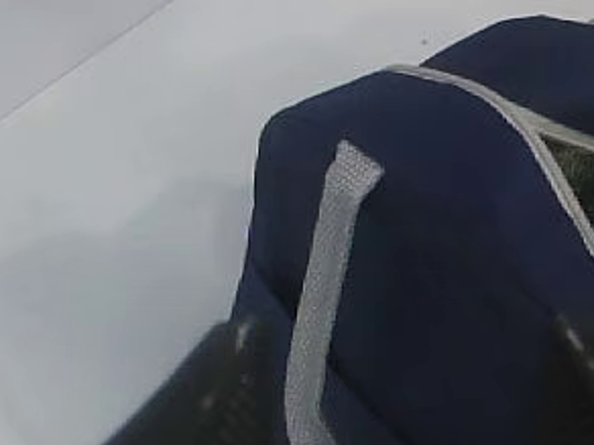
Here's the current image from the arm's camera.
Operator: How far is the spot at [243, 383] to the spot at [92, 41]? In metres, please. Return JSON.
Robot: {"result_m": 0.602}
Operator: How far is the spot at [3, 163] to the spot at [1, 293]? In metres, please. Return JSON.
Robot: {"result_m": 0.097}
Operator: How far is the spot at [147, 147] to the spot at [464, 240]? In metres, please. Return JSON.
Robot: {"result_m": 0.374}
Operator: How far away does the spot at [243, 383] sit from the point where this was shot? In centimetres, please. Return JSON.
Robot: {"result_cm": 10.3}
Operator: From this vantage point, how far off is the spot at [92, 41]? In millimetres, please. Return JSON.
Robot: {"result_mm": 674}
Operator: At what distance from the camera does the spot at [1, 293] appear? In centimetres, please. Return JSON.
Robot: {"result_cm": 55.8}
